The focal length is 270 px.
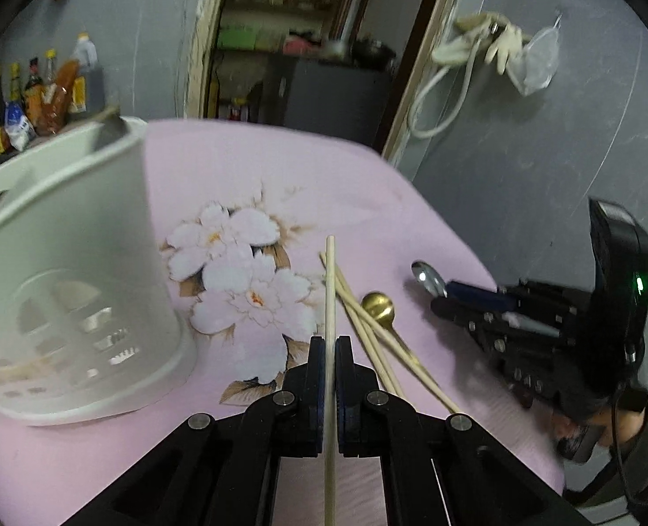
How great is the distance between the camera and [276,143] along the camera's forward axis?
376mm

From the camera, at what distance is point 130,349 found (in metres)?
0.089

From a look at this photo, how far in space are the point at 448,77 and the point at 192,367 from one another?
103.9 centimetres

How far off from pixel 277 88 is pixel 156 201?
3.828ft

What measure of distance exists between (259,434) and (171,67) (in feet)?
2.715

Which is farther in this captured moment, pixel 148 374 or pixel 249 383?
pixel 249 383

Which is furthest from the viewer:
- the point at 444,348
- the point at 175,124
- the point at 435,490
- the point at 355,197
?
the point at 175,124

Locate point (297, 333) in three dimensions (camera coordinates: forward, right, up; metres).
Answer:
(0.173, -0.017, -0.046)

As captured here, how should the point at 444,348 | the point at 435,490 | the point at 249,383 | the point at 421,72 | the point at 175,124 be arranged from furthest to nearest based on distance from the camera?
1. the point at 421,72
2. the point at 175,124
3. the point at 444,348
4. the point at 249,383
5. the point at 435,490

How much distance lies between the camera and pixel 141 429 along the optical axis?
0.099 meters

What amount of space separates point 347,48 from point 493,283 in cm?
139.6

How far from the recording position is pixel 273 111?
1.192 meters

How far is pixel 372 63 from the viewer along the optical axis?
1014 mm

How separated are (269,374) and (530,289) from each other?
0.674 ft

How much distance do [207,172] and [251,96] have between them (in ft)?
5.058

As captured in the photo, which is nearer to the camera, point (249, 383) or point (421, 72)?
point (249, 383)

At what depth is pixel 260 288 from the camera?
0.189 m

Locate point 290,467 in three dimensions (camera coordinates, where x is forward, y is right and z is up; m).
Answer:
(0.109, -0.017, -0.104)

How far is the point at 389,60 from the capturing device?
0.993 m

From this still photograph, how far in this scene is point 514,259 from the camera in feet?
2.102

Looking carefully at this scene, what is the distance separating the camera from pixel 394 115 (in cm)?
88.4

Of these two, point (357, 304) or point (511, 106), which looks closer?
point (357, 304)

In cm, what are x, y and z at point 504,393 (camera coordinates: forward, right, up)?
(16.3, 14.6, -10.3)
